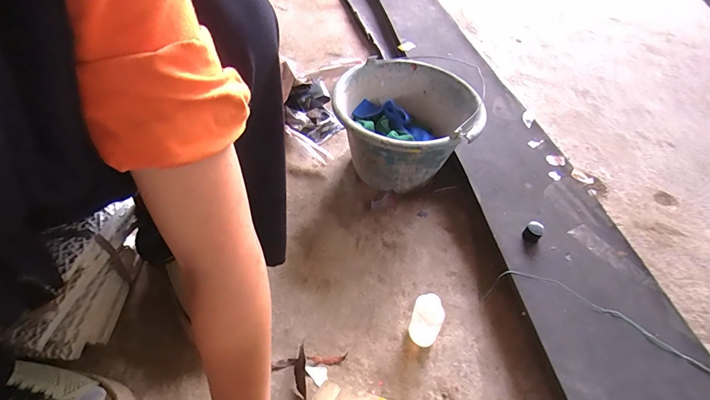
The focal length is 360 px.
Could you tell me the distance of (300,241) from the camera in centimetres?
58.9

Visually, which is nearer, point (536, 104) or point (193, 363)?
point (193, 363)

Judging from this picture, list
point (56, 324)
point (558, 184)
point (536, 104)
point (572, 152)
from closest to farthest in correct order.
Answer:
point (56, 324)
point (558, 184)
point (572, 152)
point (536, 104)

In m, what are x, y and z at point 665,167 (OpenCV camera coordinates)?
(0.671, -0.071, 0.780)

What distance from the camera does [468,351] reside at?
48.4 centimetres

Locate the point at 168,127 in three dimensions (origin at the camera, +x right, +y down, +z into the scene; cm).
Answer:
(-9.7, -3.7, 18.8)

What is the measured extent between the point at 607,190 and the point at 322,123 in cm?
58.7

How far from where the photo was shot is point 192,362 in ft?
1.491

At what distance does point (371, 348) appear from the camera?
0.482 meters

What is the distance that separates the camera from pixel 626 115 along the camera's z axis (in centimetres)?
87.8

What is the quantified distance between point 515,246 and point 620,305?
14.9 cm

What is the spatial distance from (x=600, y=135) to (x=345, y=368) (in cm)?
77.6

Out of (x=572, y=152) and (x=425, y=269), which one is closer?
(x=425, y=269)

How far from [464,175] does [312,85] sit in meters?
0.365

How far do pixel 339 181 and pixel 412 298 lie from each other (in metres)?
0.261

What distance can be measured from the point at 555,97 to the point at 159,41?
1.002 meters

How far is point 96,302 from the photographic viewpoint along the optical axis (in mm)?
468

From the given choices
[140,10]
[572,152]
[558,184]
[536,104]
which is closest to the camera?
[140,10]

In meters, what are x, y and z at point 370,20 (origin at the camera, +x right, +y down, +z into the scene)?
(0.046, -0.530, 1.067)

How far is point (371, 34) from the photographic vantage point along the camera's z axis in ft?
3.317

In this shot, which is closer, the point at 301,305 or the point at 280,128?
the point at 280,128

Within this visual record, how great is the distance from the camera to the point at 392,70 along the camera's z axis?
2.243ft

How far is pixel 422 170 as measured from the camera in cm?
61.8
